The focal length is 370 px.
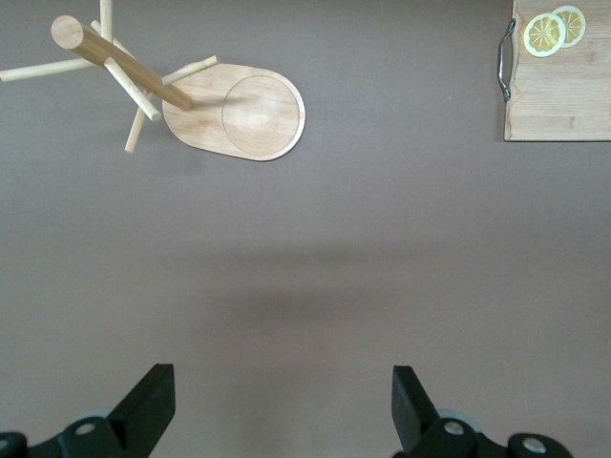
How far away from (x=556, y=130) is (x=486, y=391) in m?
0.46

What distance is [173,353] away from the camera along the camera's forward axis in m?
0.63

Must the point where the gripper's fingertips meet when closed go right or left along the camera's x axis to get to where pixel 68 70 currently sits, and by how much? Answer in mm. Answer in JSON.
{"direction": "left", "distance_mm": 210}

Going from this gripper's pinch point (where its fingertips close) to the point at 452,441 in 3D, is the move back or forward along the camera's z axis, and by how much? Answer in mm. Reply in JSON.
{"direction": "back", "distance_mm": 66}

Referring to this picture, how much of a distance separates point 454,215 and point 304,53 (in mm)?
349

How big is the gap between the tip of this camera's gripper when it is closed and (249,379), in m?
0.53

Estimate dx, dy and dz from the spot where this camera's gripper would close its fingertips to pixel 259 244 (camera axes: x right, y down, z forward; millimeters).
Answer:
(-70, -43, 442)

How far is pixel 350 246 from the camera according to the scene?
60.9cm

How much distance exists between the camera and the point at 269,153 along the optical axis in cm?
57.6

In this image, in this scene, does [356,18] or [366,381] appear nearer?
[356,18]

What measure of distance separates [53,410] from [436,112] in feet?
2.71

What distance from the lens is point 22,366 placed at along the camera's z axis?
634 millimetres

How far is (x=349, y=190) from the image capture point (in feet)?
1.95

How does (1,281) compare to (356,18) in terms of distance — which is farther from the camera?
(1,281)

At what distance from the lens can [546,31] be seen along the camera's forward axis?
540mm

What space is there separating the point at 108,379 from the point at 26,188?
347mm

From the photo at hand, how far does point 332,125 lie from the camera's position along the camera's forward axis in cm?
57.8

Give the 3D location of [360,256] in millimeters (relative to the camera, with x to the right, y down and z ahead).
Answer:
(85, 38, 612)

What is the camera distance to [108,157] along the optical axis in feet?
1.91

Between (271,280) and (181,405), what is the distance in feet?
0.93

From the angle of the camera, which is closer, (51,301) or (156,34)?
(156,34)

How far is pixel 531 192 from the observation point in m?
0.60

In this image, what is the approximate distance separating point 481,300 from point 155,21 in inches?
26.93

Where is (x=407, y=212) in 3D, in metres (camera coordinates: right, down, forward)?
(0.160, -0.034, 0.601)

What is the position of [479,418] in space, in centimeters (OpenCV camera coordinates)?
(30.9, 33.5, 66.2)
